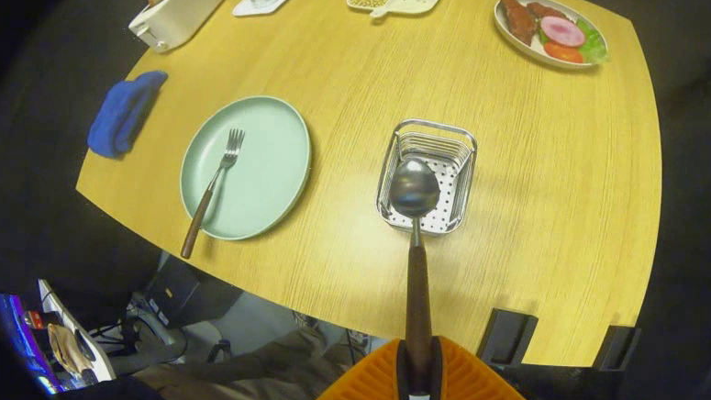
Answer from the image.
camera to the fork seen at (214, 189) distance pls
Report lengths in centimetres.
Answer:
39.1
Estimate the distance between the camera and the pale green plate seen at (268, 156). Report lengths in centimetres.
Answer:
38.2
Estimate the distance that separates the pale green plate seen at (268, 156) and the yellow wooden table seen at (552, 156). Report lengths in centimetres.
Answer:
36.1
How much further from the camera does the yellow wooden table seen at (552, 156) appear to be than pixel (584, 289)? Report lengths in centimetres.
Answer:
4.4
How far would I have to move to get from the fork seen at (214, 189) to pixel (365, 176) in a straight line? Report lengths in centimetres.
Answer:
21.5
